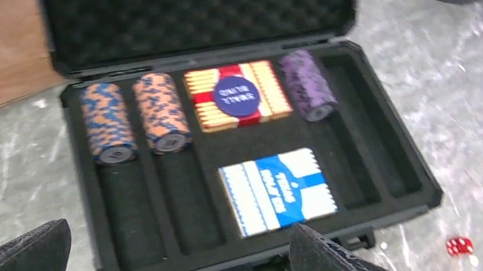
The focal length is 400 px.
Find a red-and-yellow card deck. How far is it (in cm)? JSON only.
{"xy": [271, 92], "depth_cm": 39.5}
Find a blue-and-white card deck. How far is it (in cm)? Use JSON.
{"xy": [276, 193], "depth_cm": 35.0}
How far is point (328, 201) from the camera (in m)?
0.353
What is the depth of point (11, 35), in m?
0.436
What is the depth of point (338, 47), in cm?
44.6
